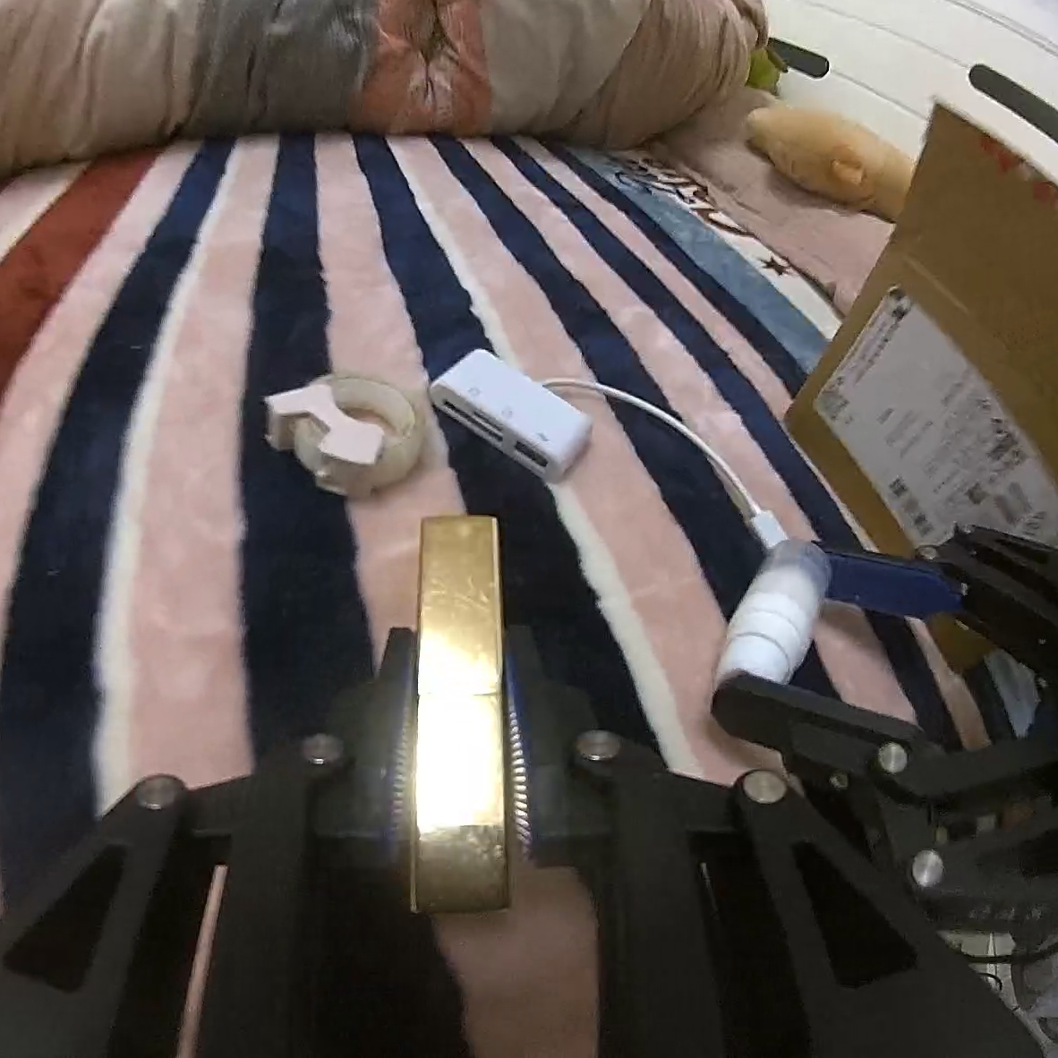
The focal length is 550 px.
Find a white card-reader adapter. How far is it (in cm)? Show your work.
Location: (510, 425)
Edges: (448, 368), (579, 456)
Size in the image = sqrt((579 - 448)^2 + (456 - 368)^2) = 158 px
Physical size ≈ 5.4 cm
Depth = focal length * physical size / size in the image = 550 * 5.4 / 158 = 18.8 cm
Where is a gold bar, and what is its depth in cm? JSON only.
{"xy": [458, 575], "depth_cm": 12.1}
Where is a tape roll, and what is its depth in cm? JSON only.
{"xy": [358, 441], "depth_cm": 15.3}
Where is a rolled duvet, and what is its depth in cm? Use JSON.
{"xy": [282, 56], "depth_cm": 32.3}
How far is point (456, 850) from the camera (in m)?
0.09
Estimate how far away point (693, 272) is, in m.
0.33
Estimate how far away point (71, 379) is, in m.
0.17
